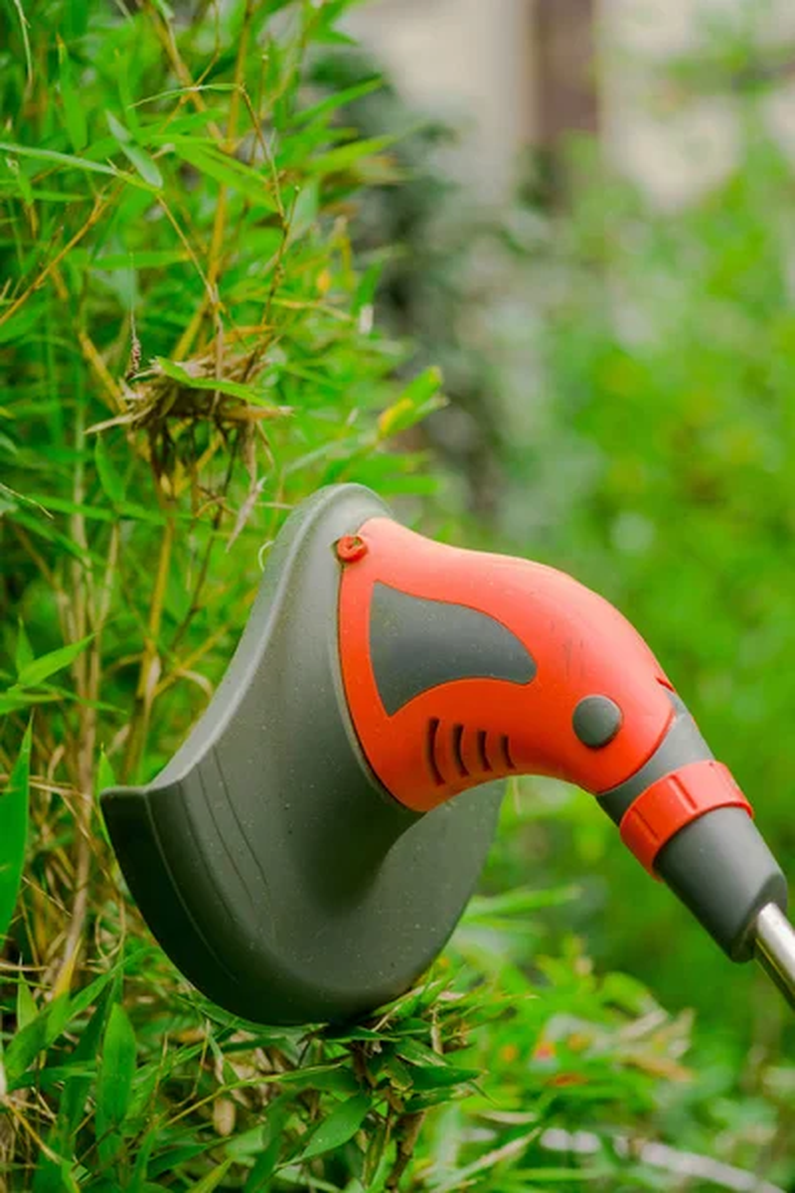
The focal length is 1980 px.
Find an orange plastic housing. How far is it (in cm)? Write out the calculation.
Location: (495, 708)
Opposite edges: (340, 617), (662, 736)
Span in the image = √((662 - 340)² + (736 - 617)²) = 343 px
Real span ≈ 16.9 cm
Depth = focal length × real span / span in the image = 1980 × 16.9 / 343 = 97.6 cm
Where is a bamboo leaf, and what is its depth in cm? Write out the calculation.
Location: (116, 1070)
Opposite edges: (108, 1132), (122, 1007)
Span in the image = √((122 - 108)² + (1132 - 1007)²) = 126 px
Real span ≈ 6.2 cm
Depth = focal length × real span / span in the image = 1980 × 6.2 / 126 = 97.4 cm
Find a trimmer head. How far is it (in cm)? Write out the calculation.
Location: (297, 816)
Opposite edges: (289, 521), (301, 1022)
Span in the image = √((301 - 289)² + (1022 - 521)²) = 501 px
Real span ≈ 25.0 cm
Depth = focal length × real span / span in the image = 1980 × 25.0 / 501 = 98.8 cm
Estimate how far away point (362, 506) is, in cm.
103.9
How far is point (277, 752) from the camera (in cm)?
98.0
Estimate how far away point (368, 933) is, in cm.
102.7
